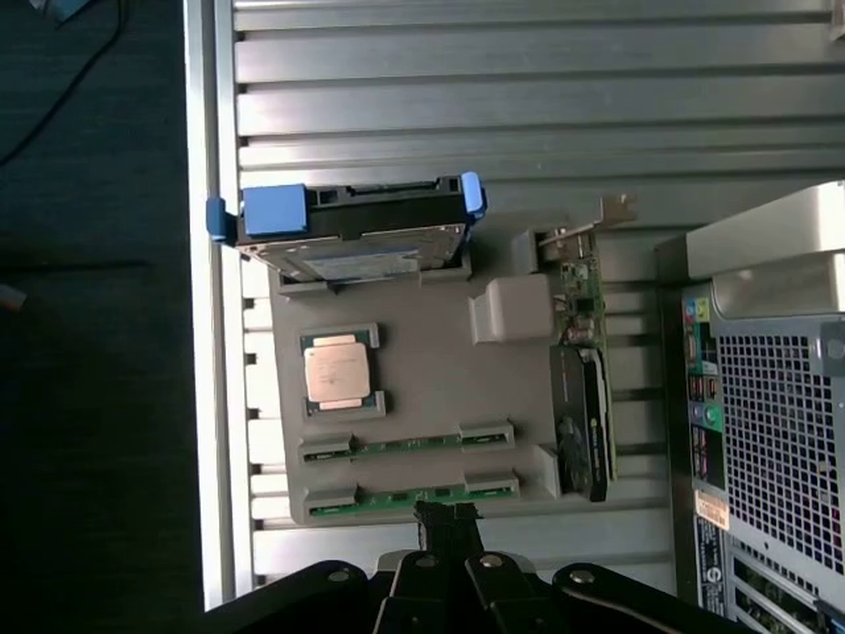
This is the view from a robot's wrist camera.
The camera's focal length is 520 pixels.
<question>Planning a pinch grasp on the square silver processor chip seen at column 336, row 369: how wide is it in cm? Answer in a sentence.</question>
<answer>The real width of the square silver processor chip seen at column 336, row 369 is roughly 4 centimeters.</answer>
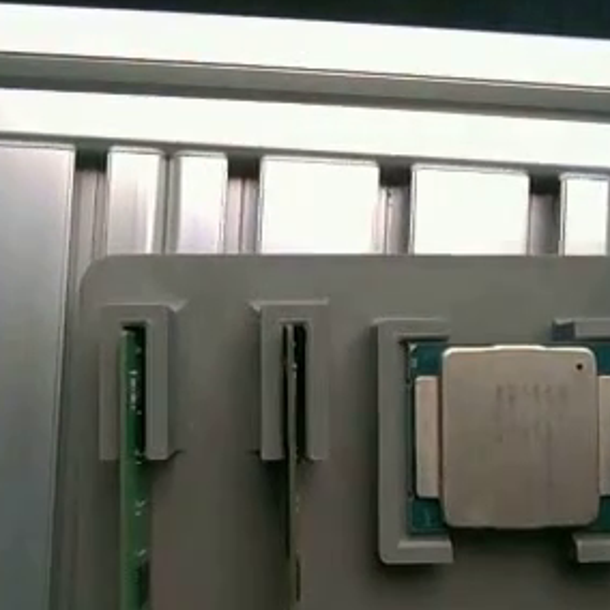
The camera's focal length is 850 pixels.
<question>Planning a pinch grasp on the square silver processor: how wide is it in cm? Answer in a sentence.</question>
<answer>The real width of the square silver processor is roughly 4 centimeters.</answer>
